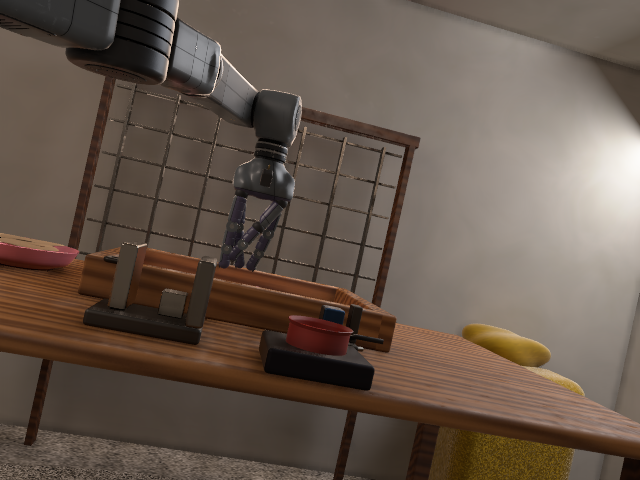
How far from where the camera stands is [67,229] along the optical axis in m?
2.428

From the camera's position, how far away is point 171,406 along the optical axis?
2522 millimetres

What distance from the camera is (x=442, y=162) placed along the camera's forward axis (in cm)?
269.7

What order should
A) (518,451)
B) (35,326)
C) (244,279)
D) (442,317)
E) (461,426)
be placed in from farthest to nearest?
(442,317), (518,451), (244,279), (461,426), (35,326)

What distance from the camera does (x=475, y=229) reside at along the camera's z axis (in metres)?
2.734

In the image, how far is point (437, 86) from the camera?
2.681 metres

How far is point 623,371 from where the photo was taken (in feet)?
9.452

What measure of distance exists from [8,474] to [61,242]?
3.037ft

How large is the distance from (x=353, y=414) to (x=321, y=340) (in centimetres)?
156.1

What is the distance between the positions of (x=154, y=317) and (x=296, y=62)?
1764mm

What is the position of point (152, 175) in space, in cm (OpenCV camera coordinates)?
(-73.8, -28.4, 247.9)

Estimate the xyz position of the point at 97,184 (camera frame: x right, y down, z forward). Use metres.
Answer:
(-0.966, -0.241, 2.443)

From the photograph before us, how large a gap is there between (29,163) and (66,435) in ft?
3.871

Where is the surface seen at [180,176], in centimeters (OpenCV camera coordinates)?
(-62.0, -28.2, 249.9)

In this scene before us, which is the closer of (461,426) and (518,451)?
(461,426)

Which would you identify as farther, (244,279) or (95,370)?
(95,370)

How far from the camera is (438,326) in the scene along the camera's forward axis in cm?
271.8

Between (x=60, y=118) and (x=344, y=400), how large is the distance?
1.992 meters

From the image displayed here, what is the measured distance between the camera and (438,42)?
2676mm

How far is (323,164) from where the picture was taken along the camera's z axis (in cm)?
260.3

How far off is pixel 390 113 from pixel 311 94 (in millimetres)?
383

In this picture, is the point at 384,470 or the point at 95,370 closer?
the point at 95,370

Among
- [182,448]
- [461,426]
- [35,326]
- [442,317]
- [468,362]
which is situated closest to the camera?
[35,326]
